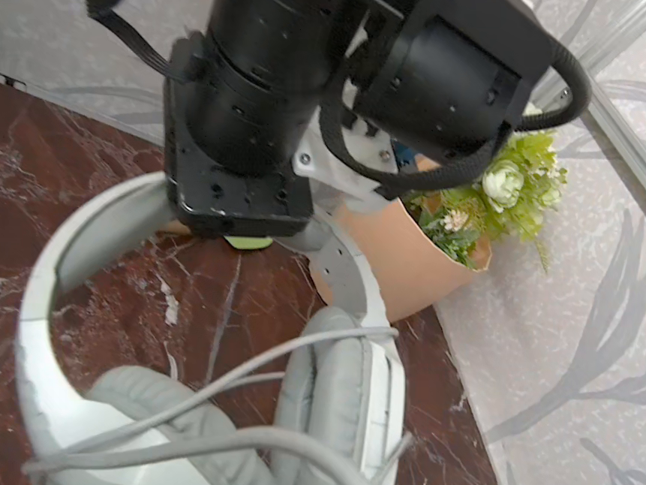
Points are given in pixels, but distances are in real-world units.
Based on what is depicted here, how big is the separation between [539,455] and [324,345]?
590 millimetres

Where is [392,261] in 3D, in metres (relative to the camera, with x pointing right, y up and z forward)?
(0.084, -0.021, 0.590)

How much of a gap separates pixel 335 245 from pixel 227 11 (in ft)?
0.50

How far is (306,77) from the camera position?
20.9 cm

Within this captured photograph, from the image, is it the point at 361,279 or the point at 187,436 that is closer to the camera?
the point at 187,436

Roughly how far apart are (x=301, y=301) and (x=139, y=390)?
436 mm

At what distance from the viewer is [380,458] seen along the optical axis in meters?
0.23

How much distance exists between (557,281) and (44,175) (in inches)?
26.37

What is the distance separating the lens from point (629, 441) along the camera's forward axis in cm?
61.2

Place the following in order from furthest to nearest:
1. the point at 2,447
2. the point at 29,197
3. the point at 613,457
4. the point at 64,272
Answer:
1. the point at 613,457
2. the point at 29,197
3. the point at 2,447
4. the point at 64,272

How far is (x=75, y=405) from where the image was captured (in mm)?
217

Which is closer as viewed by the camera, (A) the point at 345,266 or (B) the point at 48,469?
(B) the point at 48,469

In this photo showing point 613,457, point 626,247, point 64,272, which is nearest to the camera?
point 64,272

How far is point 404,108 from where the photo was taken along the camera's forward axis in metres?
0.19

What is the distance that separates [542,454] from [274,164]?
0.64 metres

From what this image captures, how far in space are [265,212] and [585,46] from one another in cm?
72.2

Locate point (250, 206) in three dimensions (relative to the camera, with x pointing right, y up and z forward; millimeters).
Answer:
(-34, 16, 251)

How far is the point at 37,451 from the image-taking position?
221mm

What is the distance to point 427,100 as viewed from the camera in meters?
0.19

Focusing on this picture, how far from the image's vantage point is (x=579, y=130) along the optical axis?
2.492 ft

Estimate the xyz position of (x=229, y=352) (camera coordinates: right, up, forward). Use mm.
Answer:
(-93, -106, 541)

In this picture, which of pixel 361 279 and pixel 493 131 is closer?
pixel 493 131

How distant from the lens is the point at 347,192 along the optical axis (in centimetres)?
31.1
